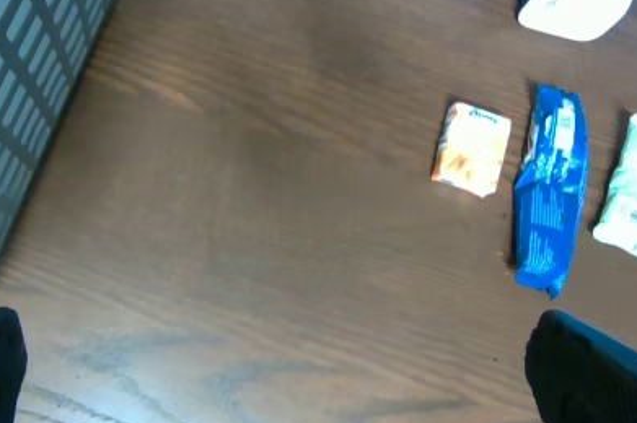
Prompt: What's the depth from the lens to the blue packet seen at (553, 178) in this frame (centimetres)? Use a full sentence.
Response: Along the camera's viewing axis, the blue packet seen at (553, 178) is 47.2 cm out.

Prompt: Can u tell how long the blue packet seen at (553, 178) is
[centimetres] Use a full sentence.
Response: The estimate for the length of the blue packet seen at (553, 178) is 18.5 cm.

